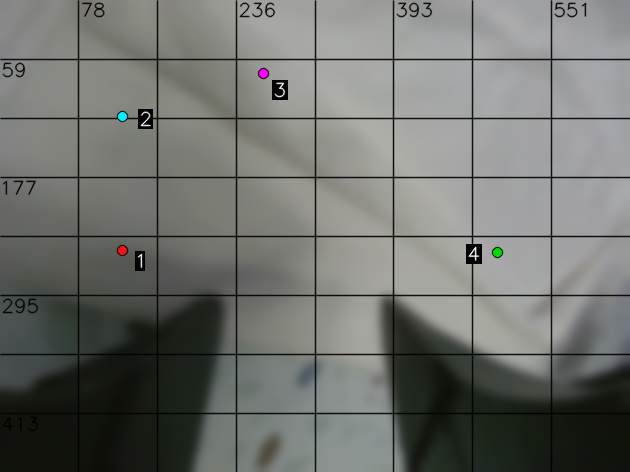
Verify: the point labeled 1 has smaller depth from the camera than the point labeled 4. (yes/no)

Yes

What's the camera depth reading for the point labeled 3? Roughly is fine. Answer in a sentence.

It's 5 inches away.

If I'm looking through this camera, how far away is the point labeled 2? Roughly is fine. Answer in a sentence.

Its depth is about 5 inches.

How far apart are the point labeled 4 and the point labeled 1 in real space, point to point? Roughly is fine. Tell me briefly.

~10 inches

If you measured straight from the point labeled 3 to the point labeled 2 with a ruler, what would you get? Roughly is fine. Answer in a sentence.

I'd say 2 inches.

